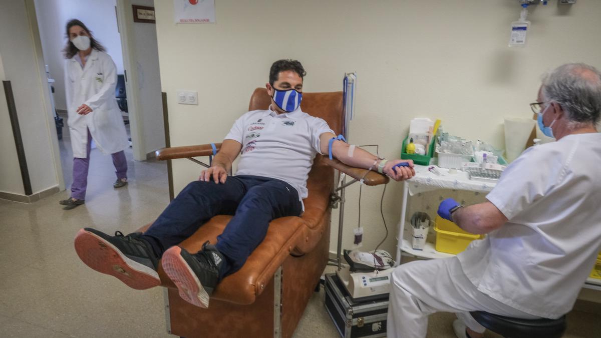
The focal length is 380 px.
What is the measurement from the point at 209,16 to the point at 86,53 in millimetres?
1253

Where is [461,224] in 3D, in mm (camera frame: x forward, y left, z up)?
(1196, -507, -173)

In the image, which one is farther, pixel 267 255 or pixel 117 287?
pixel 117 287

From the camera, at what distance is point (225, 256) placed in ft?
3.80

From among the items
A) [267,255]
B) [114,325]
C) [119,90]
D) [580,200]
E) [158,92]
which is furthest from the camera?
[119,90]

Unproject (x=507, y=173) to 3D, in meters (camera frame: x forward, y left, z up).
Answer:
(1.09, -0.59, -0.01)

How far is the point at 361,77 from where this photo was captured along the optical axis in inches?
79.8

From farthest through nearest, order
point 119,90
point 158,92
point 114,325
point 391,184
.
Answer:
point 119,90 → point 158,92 → point 391,184 → point 114,325

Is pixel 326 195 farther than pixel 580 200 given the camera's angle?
Yes

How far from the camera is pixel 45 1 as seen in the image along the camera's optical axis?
19.2 feet

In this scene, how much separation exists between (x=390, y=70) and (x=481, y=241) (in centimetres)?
102

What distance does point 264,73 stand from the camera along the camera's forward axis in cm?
222

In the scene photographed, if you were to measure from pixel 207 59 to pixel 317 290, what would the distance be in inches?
59.1

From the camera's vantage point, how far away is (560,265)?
1085 millimetres

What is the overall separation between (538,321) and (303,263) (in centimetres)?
84

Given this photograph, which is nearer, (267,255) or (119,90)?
(267,255)

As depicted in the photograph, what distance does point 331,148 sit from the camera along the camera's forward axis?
1676 mm

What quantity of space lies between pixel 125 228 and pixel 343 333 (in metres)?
1.70

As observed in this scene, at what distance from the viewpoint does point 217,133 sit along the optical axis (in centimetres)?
244

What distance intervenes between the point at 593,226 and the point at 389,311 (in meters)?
0.72

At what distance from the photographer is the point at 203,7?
2250mm

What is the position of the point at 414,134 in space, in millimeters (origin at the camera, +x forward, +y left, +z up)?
(1920, -576, 172)

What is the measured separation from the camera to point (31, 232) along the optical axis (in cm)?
250
